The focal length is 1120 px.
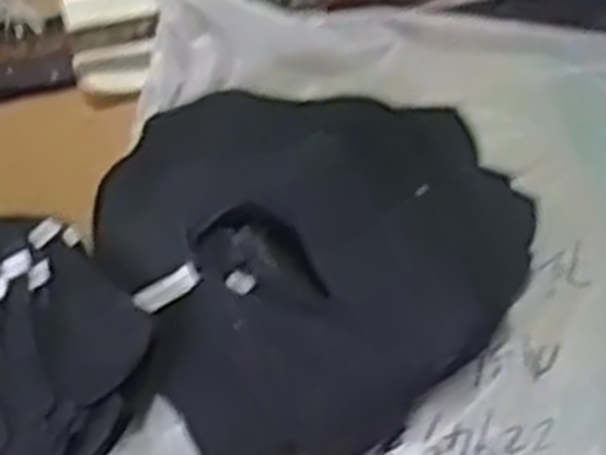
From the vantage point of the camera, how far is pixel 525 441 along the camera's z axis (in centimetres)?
64.2

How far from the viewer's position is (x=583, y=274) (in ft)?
2.368

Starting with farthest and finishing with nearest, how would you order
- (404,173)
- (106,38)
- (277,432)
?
(106,38)
(404,173)
(277,432)

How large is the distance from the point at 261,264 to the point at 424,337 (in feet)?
0.376

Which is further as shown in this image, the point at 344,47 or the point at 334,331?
the point at 344,47

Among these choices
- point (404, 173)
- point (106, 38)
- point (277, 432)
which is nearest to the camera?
point (277, 432)

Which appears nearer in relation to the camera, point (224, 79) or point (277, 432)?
point (277, 432)

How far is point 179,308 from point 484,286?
0.182m

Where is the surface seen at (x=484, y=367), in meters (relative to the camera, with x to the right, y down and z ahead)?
(0.111, 0.085, 0.679)

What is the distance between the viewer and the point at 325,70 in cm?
82.4

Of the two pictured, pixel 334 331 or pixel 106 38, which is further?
pixel 106 38

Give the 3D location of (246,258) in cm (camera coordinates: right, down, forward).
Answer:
(-3.5, 1.9, 69.4)

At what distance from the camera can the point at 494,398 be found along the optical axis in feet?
2.177

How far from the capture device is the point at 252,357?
657 mm

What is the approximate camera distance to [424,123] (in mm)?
791

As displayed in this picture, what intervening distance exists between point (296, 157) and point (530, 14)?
27.8 centimetres

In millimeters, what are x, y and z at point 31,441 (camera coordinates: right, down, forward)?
(-147, 117, 606)

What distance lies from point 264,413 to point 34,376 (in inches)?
5.21

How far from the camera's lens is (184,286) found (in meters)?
0.663

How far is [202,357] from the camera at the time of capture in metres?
0.659

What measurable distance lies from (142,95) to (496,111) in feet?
0.834

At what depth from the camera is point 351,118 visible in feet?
2.437

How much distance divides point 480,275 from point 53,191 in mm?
298
